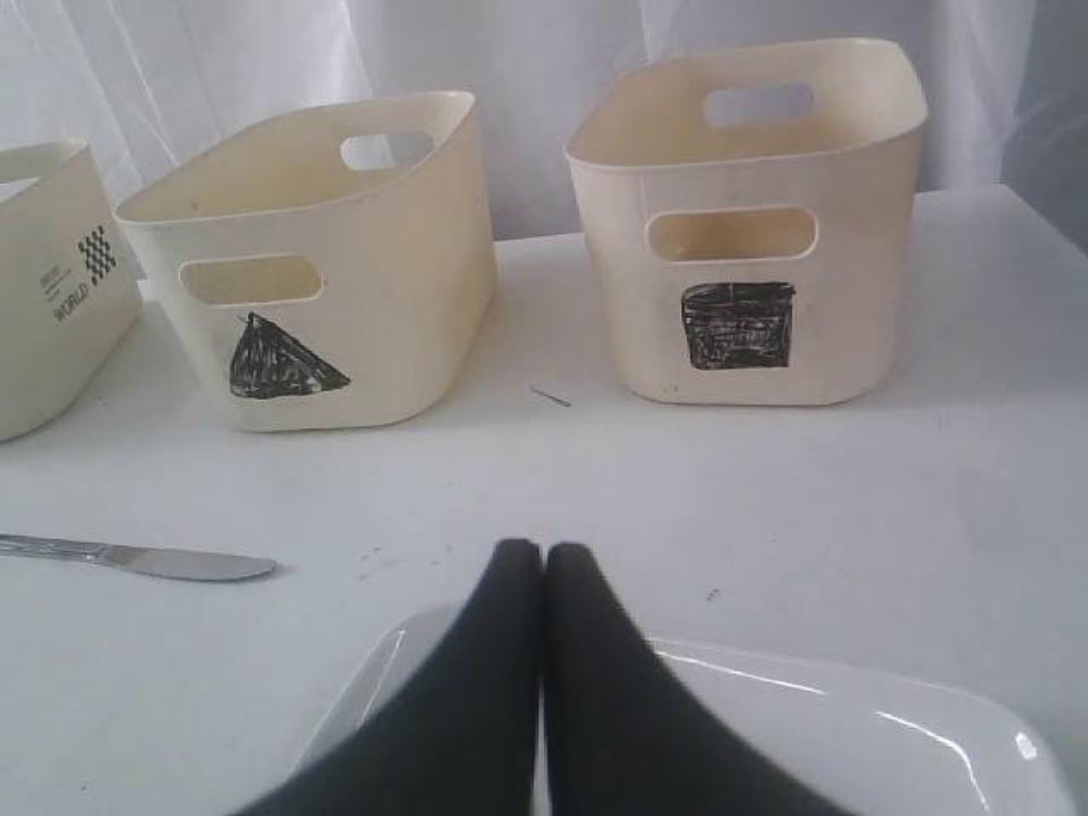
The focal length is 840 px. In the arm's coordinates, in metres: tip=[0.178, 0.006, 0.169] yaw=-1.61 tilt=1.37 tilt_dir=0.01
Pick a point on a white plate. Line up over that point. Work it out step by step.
White plate: at (816, 713)
Going straight down, the gripper lands: below the picture
Gap right in the picture ~ 0.069 m
Gap up in the picture ~ 0.123 m
Picture right, in the arm's axes = (cos(yaw), sin(yaw)) = (cos(-1.61), sin(-1.61)) = (-0.039, -0.999)
Picture up, in the arm's axes = (-sin(yaw), cos(yaw)) = (0.999, -0.039)
Move = gap right * picture right + gap up * picture up = 0.069 * (-0.039, -0.999) + 0.123 * (0.999, -0.039) = (0.120, -0.074) m
Goal = tip + move = (0.178, 0.006) + (0.120, -0.074) = (0.298, -0.068) m
Distance to move = sqrt(0.120**2 + (-0.074)**2) = 0.141 m
Lined up before moving (within 0.02 m)? 0.141 >= 0.02, so no
